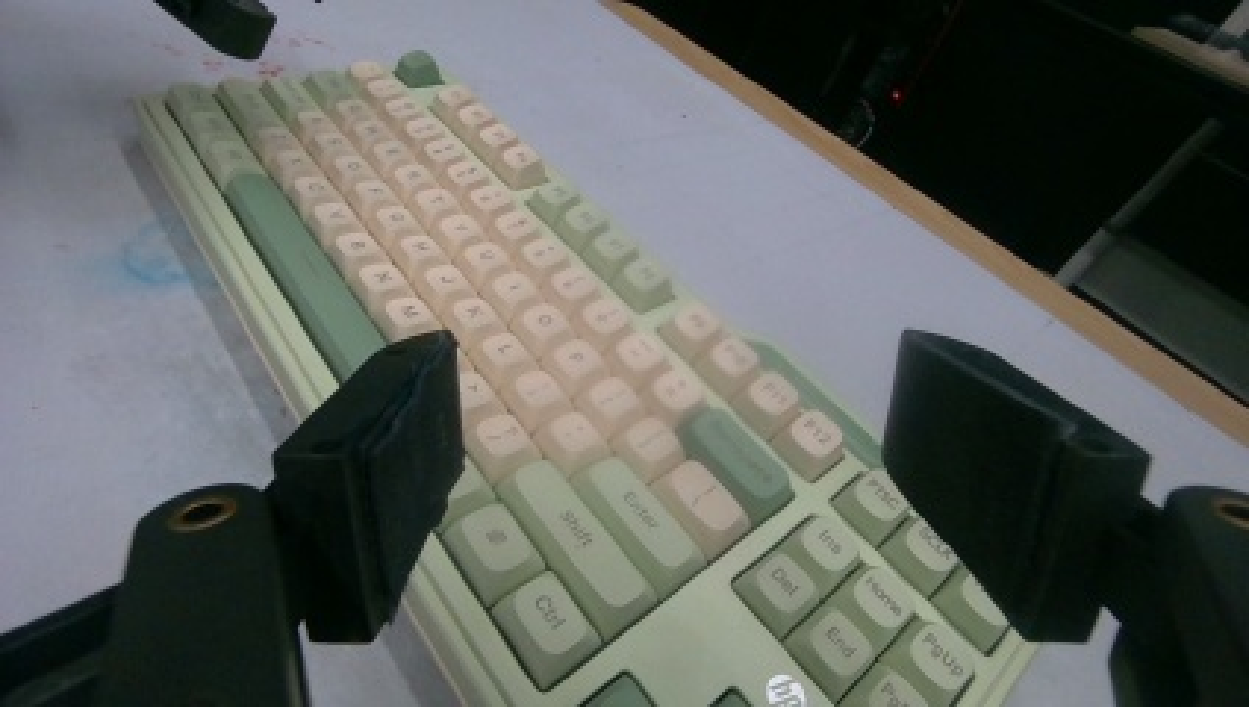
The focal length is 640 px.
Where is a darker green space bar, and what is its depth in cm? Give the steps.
Location: (340, 328)
Edge pixels: (278, 285), (322, 256)
Apparent span = √((322 - 278)² + (285 - 256)²) = 53 px
Real span ≈ 1.7 cm
Depth = focal length × real span / apparent span = 640 × 1.7 / 53 = 20.5 cm
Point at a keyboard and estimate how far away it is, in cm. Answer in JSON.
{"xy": [681, 555], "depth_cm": 16.9}
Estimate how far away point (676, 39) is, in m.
0.579
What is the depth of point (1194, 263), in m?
1.281
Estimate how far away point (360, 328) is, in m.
0.200
